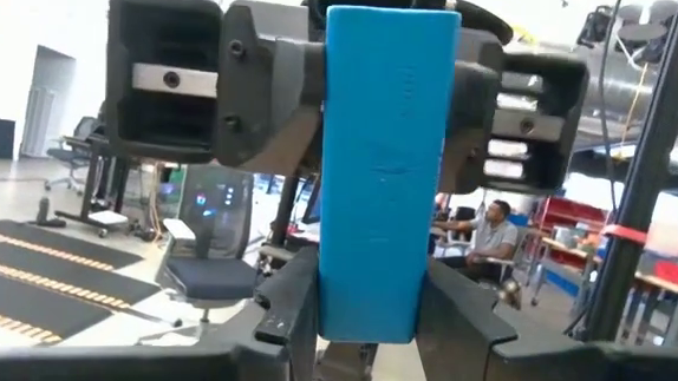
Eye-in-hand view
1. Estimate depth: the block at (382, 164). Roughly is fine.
about 80 mm
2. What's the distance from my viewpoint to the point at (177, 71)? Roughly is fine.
about 147 mm
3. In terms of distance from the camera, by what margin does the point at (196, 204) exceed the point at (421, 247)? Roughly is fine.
about 2164 mm
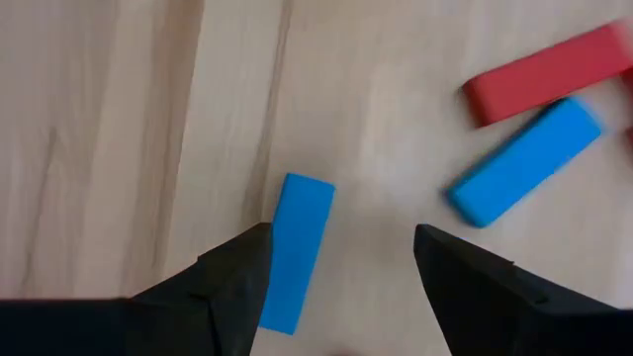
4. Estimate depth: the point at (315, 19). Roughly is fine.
about 164 mm
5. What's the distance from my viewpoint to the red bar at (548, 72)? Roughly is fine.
about 148 mm
